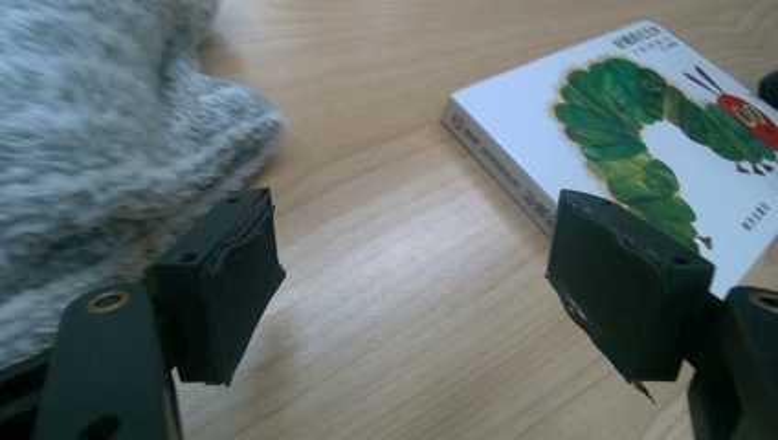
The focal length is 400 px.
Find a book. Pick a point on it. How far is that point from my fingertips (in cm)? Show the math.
Where the fingertips would meet: at (422, 246), depth ≈ 11.4 cm
Book: at (617, 121), depth ≈ 18.7 cm
Forward = object depth − fingertip depth = 18.7 − 11.4 = 7.3 cm
Right of the fingertips ≈ 9.8 cm
Down from the fingertips ≈ -5.4 cm
Straight-line distance = √(forward² + right² + down²) = √(7.3² + 9.8² + (-5.4)²) = 13.4 cm
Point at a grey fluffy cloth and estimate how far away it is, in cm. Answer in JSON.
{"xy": [136, 136], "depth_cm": 10.5}
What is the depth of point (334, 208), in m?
0.153
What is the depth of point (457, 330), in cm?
13.8
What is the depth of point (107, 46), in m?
0.105
